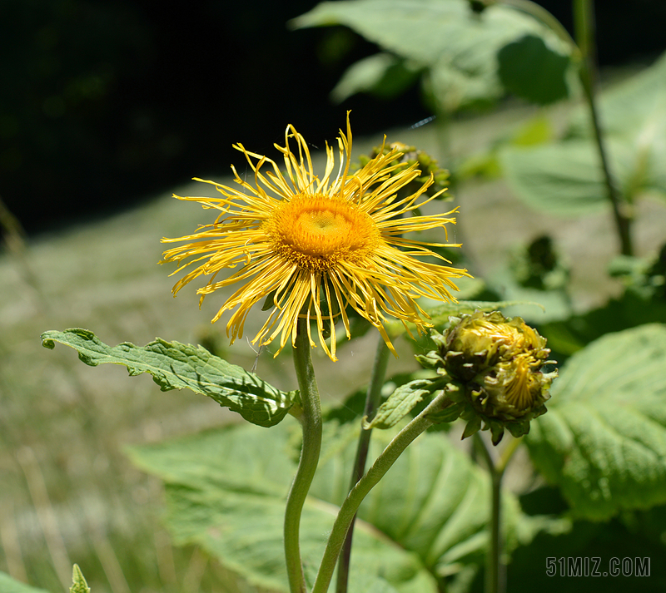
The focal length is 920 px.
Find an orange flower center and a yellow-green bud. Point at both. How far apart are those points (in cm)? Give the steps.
Orange flower center: pixel (321, 231), depth ≈ 22.2 cm
Yellow-green bud: pixel (495, 371), depth ≈ 19.9 cm
Offset in the image plane ≈ 4.9 cm
Depth offset = 22.2 − 19.9 = 2.3 cm
Total distance = √(offset in the image plane² + depth offset²) = √(4.9² + 2.3²) = 5.4 cm
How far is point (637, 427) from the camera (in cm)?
30.6
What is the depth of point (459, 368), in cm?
20.2
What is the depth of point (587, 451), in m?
0.311
